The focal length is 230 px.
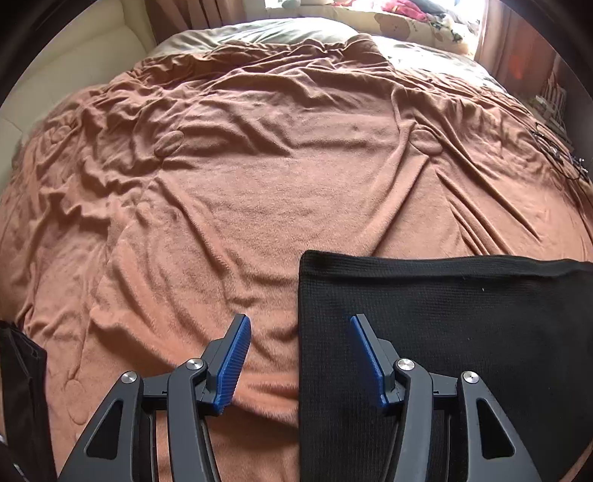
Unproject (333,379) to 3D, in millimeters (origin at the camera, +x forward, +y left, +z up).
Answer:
(130, -24, -88)

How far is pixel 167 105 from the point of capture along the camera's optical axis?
1.104ft

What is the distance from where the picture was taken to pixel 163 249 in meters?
0.212

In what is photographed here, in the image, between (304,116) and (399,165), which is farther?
(304,116)

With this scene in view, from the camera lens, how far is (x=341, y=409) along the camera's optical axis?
11.7cm

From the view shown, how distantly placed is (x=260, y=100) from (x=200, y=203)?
0.207 meters

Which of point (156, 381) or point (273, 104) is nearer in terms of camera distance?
point (156, 381)

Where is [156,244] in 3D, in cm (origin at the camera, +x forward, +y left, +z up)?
(21.4, 14.6, -0.2)

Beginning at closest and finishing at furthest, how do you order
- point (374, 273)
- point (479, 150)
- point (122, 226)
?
point (374, 273), point (122, 226), point (479, 150)

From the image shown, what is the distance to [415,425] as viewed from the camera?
1.70 inches

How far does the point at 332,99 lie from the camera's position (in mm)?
327

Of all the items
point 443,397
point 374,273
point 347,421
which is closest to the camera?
point 443,397

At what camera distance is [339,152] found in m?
0.279

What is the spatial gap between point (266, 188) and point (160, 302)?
0.158 metres

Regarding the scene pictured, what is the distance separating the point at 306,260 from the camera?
0.181 metres

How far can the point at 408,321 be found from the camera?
0.490ft

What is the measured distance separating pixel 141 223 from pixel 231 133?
0.170 m

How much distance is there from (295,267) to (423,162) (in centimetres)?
22.0

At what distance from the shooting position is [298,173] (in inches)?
10.23

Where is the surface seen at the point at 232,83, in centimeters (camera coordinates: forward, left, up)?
(36.7, 12.2, 30.7)

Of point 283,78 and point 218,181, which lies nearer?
point 218,181

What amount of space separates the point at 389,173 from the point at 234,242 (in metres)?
0.188

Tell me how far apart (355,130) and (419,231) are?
0.569 feet
